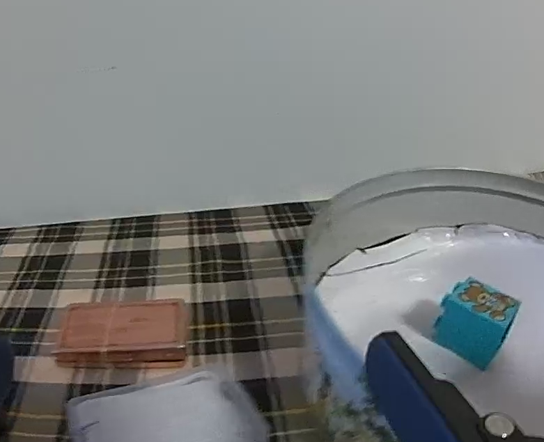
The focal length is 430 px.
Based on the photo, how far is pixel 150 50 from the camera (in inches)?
12.81

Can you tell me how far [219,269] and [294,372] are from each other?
112mm

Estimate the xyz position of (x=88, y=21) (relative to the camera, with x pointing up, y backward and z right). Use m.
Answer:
(0.165, -0.301, -0.144)

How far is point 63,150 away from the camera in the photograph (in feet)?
1.123

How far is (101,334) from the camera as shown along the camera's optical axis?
216 mm

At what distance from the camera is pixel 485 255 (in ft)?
1.013

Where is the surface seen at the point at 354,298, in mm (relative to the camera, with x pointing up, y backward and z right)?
(-48, -263, 52)

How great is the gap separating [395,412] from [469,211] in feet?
0.909

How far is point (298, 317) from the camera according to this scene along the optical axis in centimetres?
26.2

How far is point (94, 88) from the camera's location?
32.7 centimetres

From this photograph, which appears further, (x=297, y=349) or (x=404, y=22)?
(x=404, y=22)

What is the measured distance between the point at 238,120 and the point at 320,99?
0.254 ft

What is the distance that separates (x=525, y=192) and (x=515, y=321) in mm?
121

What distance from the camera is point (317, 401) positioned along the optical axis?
0.182 meters

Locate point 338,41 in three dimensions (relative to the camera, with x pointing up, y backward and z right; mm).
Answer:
(157, -357, 64)

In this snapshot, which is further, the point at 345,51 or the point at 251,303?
the point at 345,51

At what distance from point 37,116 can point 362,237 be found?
11.19 inches

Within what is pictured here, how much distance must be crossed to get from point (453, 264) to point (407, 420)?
9.38 inches

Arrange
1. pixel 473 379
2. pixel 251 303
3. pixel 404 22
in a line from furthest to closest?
pixel 404 22, pixel 251 303, pixel 473 379

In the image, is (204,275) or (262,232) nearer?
(204,275)

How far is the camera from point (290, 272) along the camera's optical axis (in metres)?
0.306

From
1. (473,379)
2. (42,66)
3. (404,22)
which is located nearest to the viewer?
(473,379)

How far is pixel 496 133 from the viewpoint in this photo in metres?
0.441
